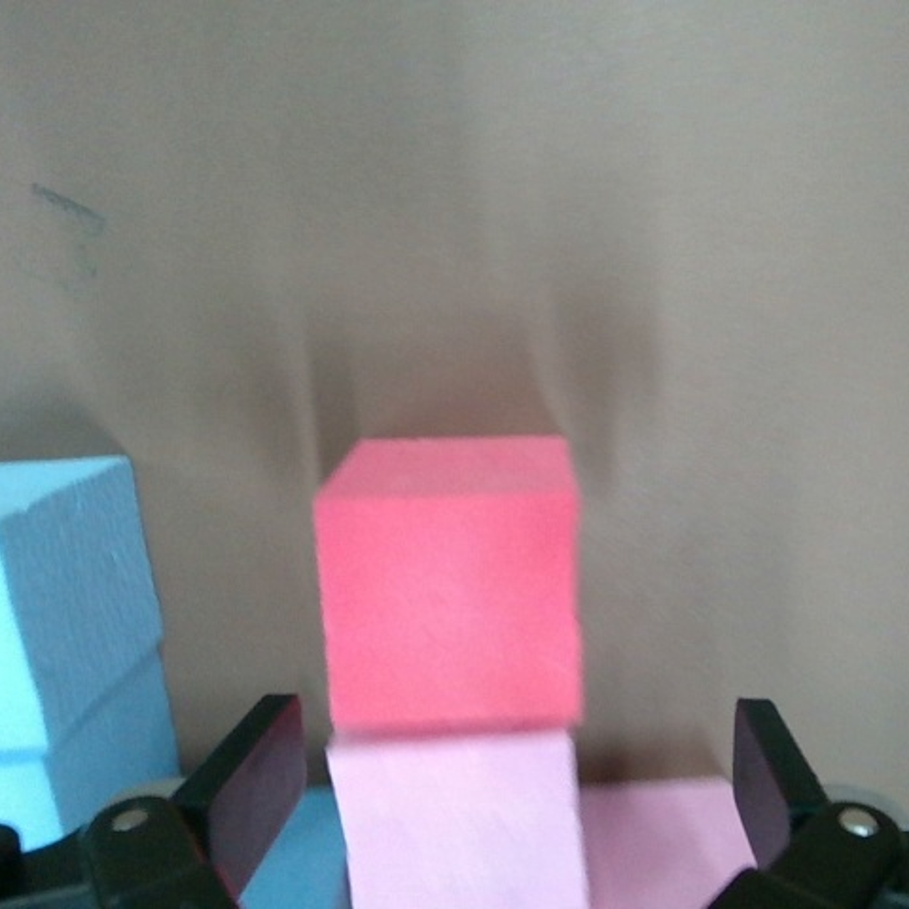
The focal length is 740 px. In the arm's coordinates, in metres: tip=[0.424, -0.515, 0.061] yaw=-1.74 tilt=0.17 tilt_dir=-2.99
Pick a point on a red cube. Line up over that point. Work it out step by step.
Red cube: at (449, 589)
Where the gripper would land: (518, 726)
Offset right in the picture ≈ -0.013 m
Offset up in the picture ≈ 0.035 m
Picture right, in the arm's axes = (cos(yaw), sin(yaw)) = (cos(-1.74), sin(-1.74)) = (-0.168, -0.986)
Picture up, in the arm's axes = (-sin(yaw), cos(yaw)) = (0.986, -0.168)
Move = offset right · picture right + offset up · picture up = -0.013 · (-0.168, -0.986) + 0.035 · (0.986, -0.168) = (0.037, 0.007) m
Goal = tip + move = (0.424, -0.515) + (0.037, 0.007) = (0.461, -0.508) m
Length of the move = √(0.037² + 0.007²) = 0.038 m
Lined up before moving (within 0.02 m)? 0.038 ≥ 0.02, so no
